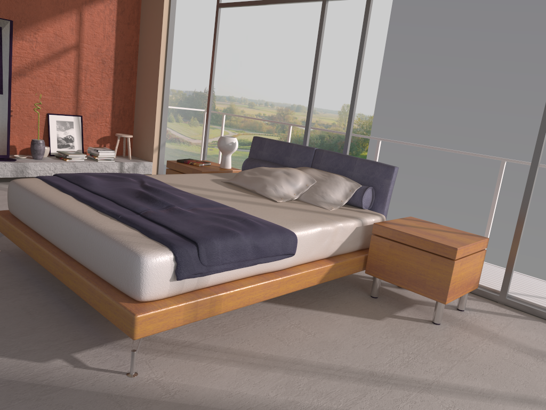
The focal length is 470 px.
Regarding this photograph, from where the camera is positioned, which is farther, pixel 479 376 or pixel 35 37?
pixel 35 37

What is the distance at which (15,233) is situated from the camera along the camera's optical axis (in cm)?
314

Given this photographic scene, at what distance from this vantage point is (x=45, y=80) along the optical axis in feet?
19.9

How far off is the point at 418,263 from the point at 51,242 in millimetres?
2348

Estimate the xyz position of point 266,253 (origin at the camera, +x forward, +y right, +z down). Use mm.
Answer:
(2722, -35, 278)

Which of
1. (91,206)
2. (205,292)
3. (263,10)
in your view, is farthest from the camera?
(263,10)

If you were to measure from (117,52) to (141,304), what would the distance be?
17.6ft

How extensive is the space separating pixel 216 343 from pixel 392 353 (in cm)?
101

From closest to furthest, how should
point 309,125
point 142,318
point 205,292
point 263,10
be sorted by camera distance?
point 142,318 < point 205,292 < point 309,125 < point 263,10

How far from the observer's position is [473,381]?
2532 millimetres

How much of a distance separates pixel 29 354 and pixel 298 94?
22291 mm

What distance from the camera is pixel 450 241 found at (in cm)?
316

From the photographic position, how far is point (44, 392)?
201cm

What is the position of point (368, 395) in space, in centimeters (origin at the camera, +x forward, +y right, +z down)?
(229, 46, 92)

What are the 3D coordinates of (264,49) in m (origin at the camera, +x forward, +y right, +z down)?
(22.89, -0.40, -7.52)

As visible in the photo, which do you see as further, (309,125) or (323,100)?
(323,100)

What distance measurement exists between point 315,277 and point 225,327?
686mm

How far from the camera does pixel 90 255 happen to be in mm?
2483

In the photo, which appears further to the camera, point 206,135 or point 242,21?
point 242,21

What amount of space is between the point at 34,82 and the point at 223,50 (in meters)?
17.7

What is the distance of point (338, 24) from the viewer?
23.0 metres

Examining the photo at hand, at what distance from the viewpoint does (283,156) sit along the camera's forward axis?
15.1 feet

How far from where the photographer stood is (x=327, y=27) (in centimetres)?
2298
